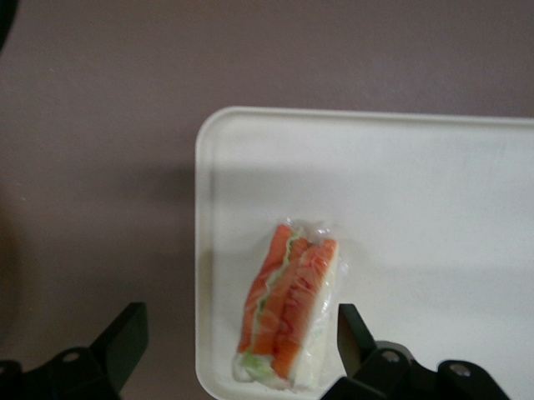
How much further along its pointing direction must the tool tip go to reach the level of the cream tray @ [433, 184] in centimeters?
9.5
Is the gripper going to be short of the sandwich @ [288, 309] even after moving 3 cm in the direction it points?
yep
Does the cream tray @ [433, 184] lie on the left-hand or right-hand side of the gripper?
right
What left-right shift would put the TCP in line with the sandwich @ [288, 309] in centimeters? Count right as positive.
2.5
